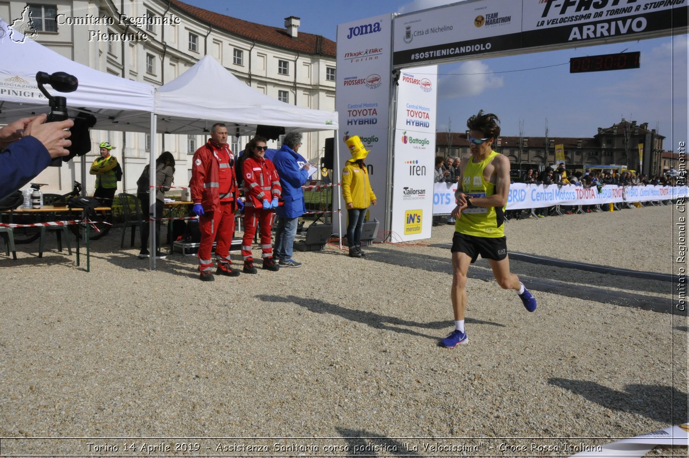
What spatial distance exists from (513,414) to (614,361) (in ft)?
5.40

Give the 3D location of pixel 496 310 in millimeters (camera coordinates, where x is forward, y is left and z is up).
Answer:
(6074, -1824, -970)

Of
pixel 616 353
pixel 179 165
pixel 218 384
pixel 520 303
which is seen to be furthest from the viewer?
pixel 179 165

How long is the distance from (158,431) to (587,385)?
10.2 ft

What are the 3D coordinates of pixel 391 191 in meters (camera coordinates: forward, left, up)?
(11.35, -1.06, 0.84)

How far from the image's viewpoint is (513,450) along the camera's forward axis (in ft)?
9.78

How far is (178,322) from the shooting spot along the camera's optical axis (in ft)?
17.3

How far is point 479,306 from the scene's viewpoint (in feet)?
20.4

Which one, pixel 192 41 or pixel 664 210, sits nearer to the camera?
pixel 664 210

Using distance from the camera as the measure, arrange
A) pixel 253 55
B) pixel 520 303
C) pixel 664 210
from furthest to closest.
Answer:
pixel 253 55
pixel 664 210
pixel 520 303

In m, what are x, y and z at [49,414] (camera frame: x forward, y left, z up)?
(3.24, 1.88, -1.18)

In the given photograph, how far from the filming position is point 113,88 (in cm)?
729

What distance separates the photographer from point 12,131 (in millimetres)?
2051

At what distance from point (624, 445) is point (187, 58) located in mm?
44132

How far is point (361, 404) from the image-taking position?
350 cm

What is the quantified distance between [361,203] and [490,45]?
3.91 m

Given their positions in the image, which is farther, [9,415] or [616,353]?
[616,353]

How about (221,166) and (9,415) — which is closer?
(9,415)

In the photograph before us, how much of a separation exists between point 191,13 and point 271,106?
38.7 metres

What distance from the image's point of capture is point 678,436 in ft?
9.82

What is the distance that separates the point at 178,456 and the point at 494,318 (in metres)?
3.90

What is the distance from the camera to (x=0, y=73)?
659cm

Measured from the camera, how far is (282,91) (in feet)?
174
